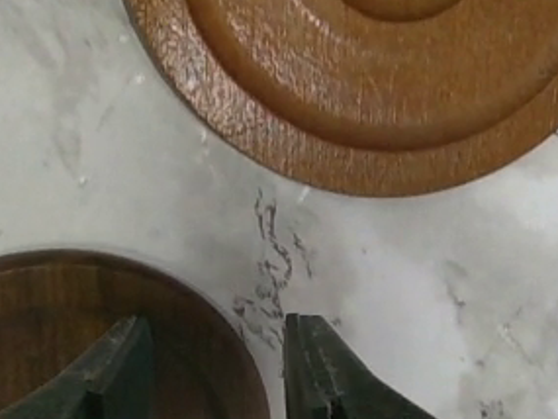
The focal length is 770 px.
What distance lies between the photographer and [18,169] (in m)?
0.145

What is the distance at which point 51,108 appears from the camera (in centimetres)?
14.4

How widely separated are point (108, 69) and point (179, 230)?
1.36 inches

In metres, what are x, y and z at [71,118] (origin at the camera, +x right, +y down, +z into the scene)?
(-0.039, -0.017, 0.145)

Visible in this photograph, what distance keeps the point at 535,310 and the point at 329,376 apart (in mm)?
95

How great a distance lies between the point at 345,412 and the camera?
9.3 cm

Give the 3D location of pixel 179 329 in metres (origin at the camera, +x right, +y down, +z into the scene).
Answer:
(-0.020, 0.025, 0.156)

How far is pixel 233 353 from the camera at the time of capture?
6.34 inches

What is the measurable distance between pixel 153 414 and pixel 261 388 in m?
0.024

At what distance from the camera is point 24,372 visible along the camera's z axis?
0.149 m

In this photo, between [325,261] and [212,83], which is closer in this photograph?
[212,83]

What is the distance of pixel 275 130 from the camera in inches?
5.75

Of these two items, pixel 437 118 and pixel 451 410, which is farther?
pixel 451 410

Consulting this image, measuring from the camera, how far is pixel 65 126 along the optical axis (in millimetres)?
145

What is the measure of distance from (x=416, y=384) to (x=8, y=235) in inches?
3.82

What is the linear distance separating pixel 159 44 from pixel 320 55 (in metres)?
0.030

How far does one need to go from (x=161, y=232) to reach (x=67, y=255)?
0.019 meters

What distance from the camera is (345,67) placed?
14.8cm

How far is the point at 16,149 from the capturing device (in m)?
0.144

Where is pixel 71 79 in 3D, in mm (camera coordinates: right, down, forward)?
(-39, -24, 144)
